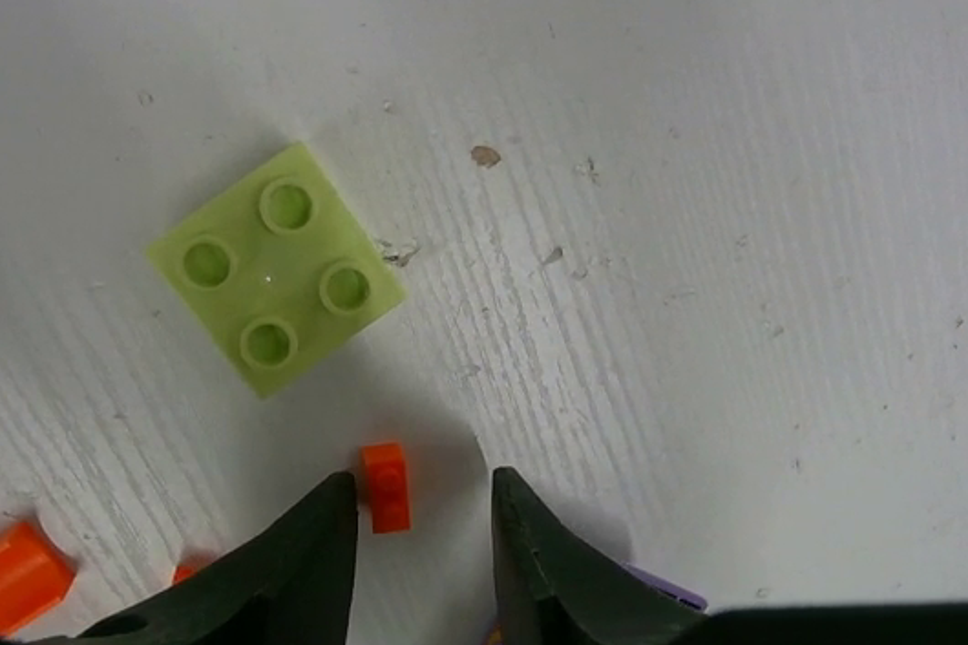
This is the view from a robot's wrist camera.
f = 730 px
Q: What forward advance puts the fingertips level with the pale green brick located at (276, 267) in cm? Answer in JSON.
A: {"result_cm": 1.1}
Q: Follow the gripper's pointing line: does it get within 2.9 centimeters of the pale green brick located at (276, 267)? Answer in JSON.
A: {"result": false}
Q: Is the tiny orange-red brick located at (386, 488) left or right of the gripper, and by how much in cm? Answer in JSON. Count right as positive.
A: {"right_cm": -0.8}
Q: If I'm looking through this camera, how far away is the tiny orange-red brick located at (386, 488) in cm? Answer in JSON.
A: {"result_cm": 14.9}
